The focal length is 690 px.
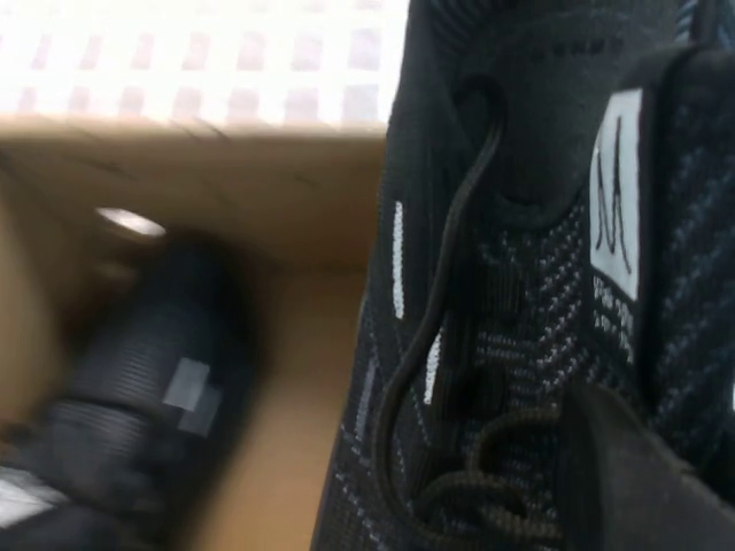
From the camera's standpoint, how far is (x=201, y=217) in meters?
0.369

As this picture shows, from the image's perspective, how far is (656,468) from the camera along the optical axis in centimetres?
8.3

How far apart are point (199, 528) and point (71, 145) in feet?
0.645

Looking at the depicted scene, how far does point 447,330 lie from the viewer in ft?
0.429

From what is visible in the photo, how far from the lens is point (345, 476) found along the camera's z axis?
0.143m

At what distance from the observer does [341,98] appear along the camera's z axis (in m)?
0.454

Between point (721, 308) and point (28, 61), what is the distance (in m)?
0.536

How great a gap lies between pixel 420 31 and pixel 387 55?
1.113 ft

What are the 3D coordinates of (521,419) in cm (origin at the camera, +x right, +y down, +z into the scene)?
(2.8, 2.3, 12.2)

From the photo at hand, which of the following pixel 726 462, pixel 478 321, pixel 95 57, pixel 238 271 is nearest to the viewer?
pixel 726 462

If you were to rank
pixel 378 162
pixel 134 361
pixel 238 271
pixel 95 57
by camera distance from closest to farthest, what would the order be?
pixel 378 162
pixel 134 361
pixel 238 271
pixel 95 57

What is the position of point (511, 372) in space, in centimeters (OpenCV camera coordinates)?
(2.7, 1.5, 12.7)

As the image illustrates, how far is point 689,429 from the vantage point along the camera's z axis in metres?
0.093

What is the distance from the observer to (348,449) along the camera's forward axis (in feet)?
0.472

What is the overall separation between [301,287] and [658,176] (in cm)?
31.9

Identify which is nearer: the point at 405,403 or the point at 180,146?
the point at 405,403

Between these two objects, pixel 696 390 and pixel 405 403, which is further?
pixel 405 403

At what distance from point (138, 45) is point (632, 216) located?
47.4 cm

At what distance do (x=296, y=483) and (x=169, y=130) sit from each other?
7.32 inches

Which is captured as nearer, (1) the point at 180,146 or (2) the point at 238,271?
(1) the point at 180,146

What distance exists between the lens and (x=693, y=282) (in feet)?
0.295

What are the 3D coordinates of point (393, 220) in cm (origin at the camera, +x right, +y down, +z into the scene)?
(0.6, -1.4, 14.2)

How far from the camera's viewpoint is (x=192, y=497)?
340 millimetres
